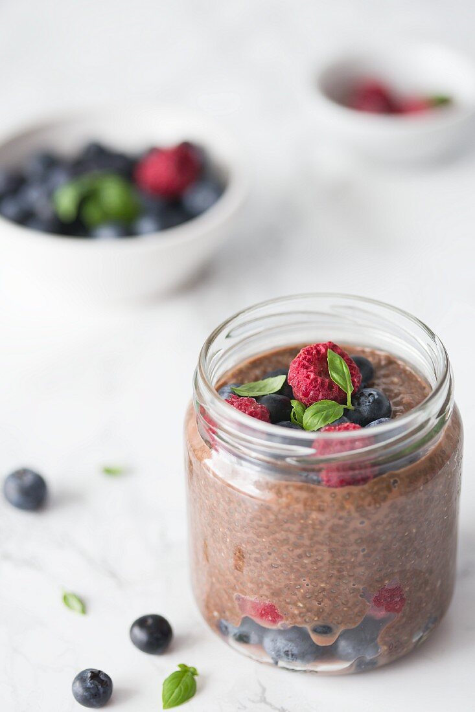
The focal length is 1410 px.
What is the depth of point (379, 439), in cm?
36.7
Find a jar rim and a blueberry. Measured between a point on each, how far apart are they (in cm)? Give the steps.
Jar rim: pixel (306, 437), depth ≈ 36.3 cm
Blueberry: pixel (290, 645), depth ≈ 39.7 cm
Gap in the image plane ≈ 6.1 cm
Depth gap = 39.7 - 36.3 = 3.4 cm
Distance = √(gap in the image plane² + depth gap²) = √(6.1² + 3.4²) = 7.0 cm
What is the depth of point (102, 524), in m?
0.471
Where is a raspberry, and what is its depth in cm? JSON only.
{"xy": [319, 375], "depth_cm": 39.3}
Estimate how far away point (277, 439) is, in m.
0.369
